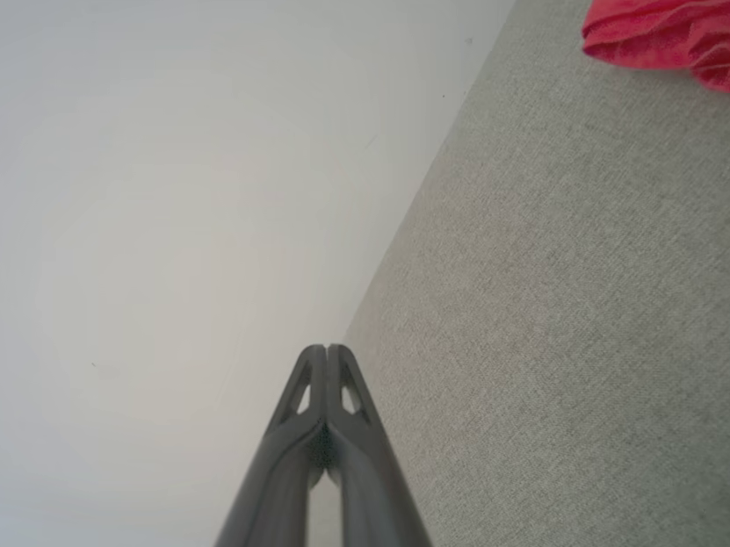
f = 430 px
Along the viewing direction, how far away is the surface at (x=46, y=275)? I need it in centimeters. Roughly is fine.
57 centimeters
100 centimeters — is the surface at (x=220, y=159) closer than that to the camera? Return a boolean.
True
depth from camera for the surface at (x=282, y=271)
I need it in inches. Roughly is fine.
27 inches
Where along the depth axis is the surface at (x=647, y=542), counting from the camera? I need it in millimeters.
142 millimeters
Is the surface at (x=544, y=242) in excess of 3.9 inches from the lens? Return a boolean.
True
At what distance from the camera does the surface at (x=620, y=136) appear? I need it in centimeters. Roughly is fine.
19 centimeters
